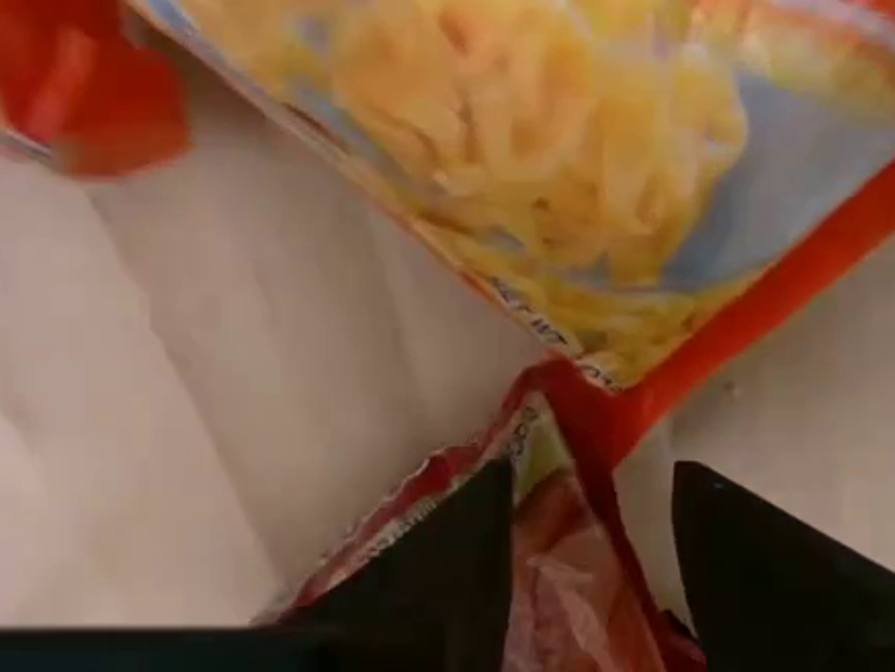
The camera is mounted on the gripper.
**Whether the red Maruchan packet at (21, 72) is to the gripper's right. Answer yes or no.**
No.

